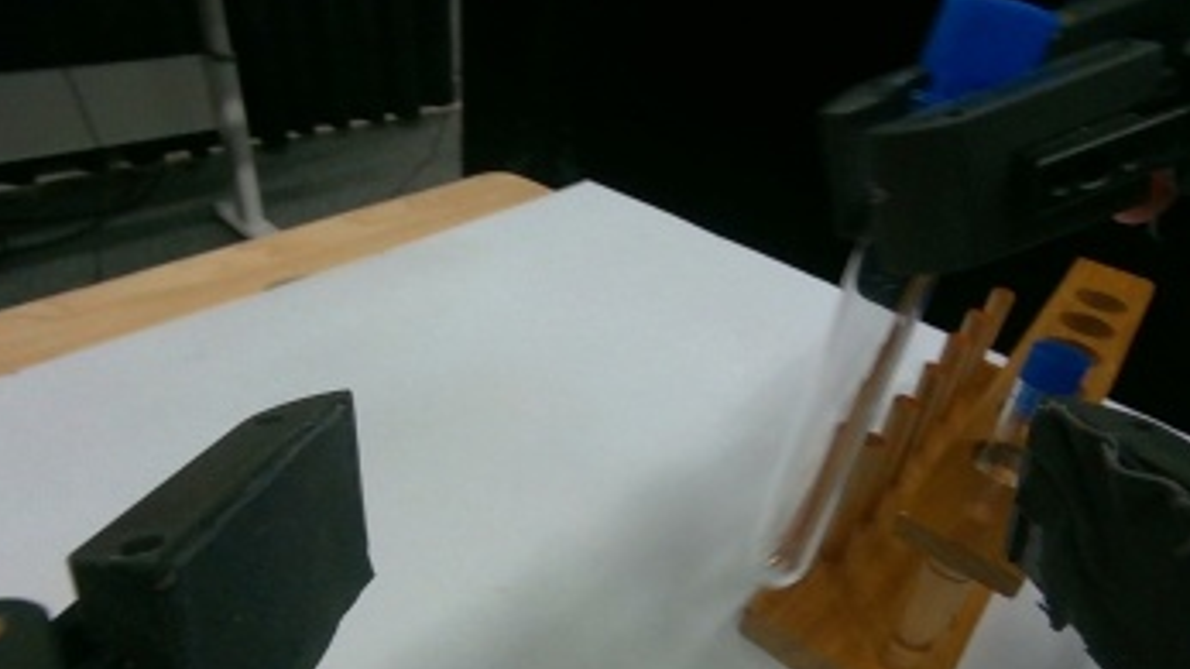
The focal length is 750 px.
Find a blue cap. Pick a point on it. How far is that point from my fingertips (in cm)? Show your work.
Where the fingertips would meet: at (681, 451), depth ≈ 11.4 cm
Blue cap: at (992, 32), depth ≈ 11.1 cm
Forward = object depth − fingertip depth = 11.1 − 11.4 = -0.3 cm
Right of the fingertips ≈ 4.7 cm
Down from the fingertips ≈ -6.3 cm
Total distance = √(forward² + right² + down²) = √((-0.3)² + 4.7² + (-6.3)²) = 7.9 cm
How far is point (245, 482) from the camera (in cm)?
7.0
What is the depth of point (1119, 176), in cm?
10.3
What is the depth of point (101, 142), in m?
1.477
